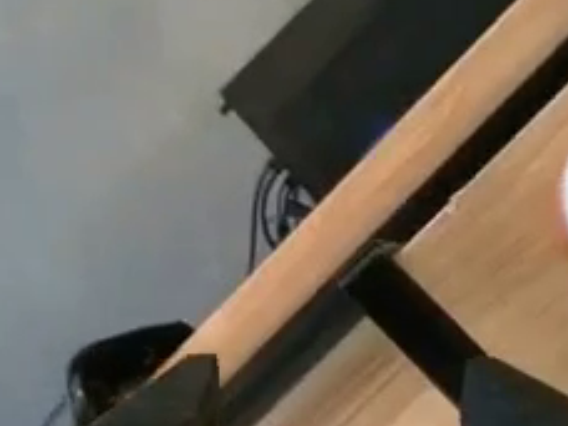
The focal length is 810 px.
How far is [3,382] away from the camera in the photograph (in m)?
1.291

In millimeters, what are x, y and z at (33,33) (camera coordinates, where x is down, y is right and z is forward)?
(-283, -397, 1292)

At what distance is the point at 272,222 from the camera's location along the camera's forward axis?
2.663 feet

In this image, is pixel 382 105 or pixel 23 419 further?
pixel 23 419

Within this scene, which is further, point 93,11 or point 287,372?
point 93,11

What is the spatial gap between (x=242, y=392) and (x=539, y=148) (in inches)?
7.74

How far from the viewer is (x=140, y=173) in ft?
4.045

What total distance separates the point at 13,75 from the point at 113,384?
1080mm

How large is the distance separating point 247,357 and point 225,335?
0.014 meters

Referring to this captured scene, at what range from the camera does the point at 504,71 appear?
314 mm

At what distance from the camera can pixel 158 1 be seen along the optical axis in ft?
4.047

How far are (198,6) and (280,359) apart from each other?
0.965 m

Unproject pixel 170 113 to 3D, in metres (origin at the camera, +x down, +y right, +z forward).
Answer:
(-0.148, -0.170, 1.223)

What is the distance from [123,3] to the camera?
1.249 m

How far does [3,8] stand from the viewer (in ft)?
4.298

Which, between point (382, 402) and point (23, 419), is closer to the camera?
point (382, 402)

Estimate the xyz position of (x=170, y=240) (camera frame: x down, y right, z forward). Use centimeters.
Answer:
(4.2, -17.1, 121.7)

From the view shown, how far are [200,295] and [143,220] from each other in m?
0.145

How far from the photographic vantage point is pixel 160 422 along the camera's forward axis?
0.081 metres

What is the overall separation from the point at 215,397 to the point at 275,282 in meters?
0.238

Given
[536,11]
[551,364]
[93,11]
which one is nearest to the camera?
[551,364]

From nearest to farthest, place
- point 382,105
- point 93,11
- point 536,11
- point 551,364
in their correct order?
point 551,364, point 536,11, point 382,105, point 93,11

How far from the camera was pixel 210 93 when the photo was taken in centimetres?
120.6
